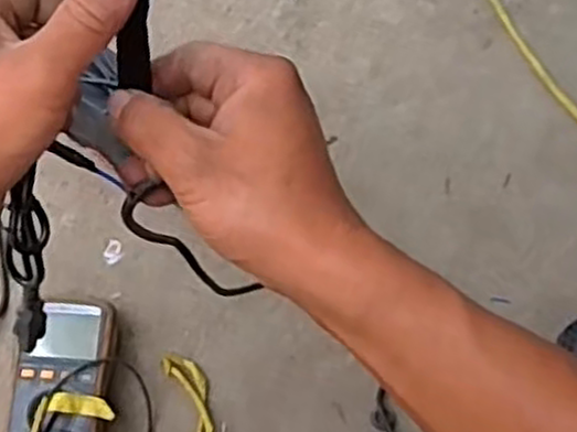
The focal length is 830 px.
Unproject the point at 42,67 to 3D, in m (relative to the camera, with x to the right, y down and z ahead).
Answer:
(-0.092, -0.056, 0.304)

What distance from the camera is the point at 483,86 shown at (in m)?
0.879

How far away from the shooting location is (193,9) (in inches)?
35.21

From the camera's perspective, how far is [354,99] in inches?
34.13

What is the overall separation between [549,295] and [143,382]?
0.395m

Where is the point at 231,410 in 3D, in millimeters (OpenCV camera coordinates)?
(-52, 175, 746)

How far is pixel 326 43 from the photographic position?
0.889 m

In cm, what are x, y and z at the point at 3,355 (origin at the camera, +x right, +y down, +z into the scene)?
(-25.8, 12.6, 73.6)

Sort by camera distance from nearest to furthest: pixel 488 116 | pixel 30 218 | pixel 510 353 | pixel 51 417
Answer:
pixel 510 353
pixel 30 218
pixel 51 417
pixel 488 116

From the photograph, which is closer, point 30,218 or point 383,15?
point 30,218

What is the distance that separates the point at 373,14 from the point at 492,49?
0.132 meters

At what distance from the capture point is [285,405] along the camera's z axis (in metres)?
0.768

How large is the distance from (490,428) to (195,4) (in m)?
0.676

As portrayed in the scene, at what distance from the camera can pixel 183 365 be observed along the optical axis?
754 mm

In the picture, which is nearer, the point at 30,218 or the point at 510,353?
the point at 510,353

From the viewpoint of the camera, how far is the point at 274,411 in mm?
763

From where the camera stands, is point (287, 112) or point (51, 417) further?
point (51, 417)

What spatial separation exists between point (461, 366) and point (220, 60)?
0.162m

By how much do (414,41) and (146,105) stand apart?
0.593m

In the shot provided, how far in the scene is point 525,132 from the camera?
85.9cm

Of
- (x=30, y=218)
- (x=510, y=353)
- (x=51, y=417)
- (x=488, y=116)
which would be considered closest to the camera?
(x=510, y=353)

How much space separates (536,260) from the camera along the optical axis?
0.824 metres
